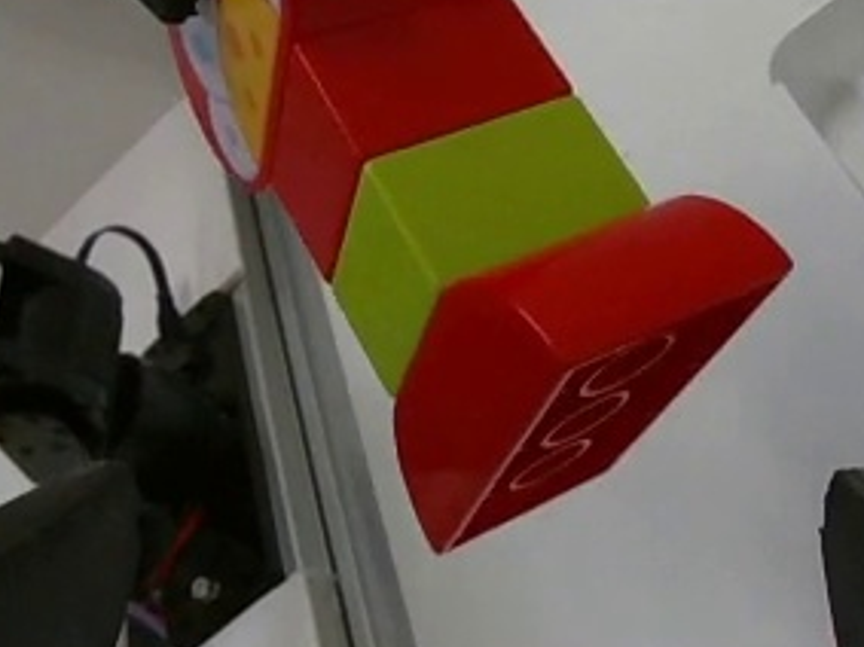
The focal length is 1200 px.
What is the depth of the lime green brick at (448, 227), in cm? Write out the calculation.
Actual span: about 4.1 cm
Edges: (342, 305), (594, 122)
Span in pixels = sqrt((594 - 342)^2 + (305 - 122)^2) = 311 px
Depth = focal length * actual span / span in pixels = 1200 * 4.1 / 311 = 15.8 cm
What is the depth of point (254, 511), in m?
0.564
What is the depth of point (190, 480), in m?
0.574
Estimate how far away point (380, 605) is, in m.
0.504
